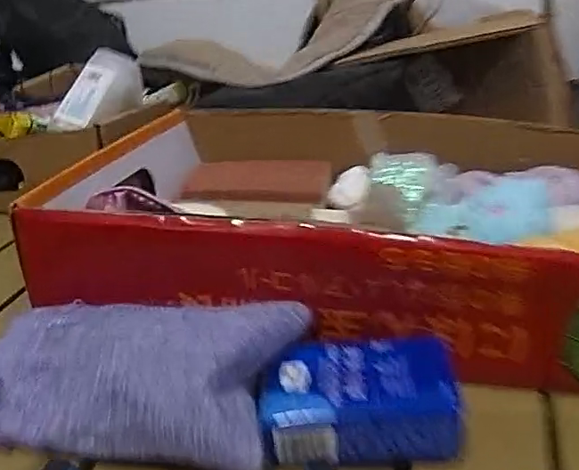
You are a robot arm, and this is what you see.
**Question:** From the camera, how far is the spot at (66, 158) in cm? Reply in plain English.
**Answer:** The depth of the spot at (66, 158) is 48.5 cm.

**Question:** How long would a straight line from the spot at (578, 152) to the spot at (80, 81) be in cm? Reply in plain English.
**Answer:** Measured point to point, the spot at (578, 152) and the spot at (80, 81) are 37.9 cm apart.

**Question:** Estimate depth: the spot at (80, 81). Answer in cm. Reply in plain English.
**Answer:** The spot at (80, 81) is at a depth of 50.2 cm.

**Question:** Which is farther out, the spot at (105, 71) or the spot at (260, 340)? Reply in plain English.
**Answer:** Seen from the camera, of the spot at (105, 71) and the spot at (260, 340) the further one is the spot at (105, 71).

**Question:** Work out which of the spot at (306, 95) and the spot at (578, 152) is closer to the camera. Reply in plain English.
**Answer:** Between the spot at (306, 95) and the spot at (578, 152), the lens is nearest to the spot at (578, 152).

